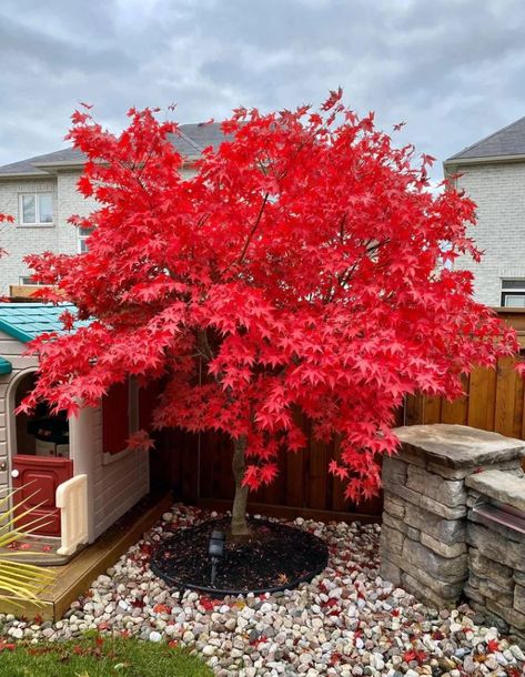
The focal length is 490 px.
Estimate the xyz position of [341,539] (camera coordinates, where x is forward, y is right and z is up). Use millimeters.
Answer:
(4043, 655, -1674)

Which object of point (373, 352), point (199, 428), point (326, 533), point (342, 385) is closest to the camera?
point (373, 352)

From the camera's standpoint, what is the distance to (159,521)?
174 inches

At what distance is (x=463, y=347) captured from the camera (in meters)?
3.07

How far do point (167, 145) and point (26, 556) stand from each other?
291 centimetres

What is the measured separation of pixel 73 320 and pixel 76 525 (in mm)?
1460

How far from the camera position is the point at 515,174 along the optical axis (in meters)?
10.9

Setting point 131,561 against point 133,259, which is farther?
point 131,561

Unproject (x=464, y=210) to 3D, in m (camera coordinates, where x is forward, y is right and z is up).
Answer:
(2.88, 1.20, 0.76)

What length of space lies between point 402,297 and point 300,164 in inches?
37.3

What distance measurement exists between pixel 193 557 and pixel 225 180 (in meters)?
2.65

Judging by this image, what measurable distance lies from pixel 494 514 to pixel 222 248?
85.7 inches

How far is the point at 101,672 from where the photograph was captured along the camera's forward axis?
7.83 ft

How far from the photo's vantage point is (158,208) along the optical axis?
2805 mm

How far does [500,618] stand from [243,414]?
1.88m

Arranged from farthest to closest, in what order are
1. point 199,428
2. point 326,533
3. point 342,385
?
point 326,533
point 199,428
point 342,385

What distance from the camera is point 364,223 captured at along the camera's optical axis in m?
2.88

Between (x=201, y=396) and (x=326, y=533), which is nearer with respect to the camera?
(x=201, y=396)

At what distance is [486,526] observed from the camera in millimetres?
2777

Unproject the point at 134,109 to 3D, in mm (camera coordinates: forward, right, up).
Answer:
(2777, -728, 1308)

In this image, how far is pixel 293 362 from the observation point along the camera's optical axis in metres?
3.12

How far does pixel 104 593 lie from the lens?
3217 millimetres

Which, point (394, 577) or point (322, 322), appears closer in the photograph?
point (322, 322)
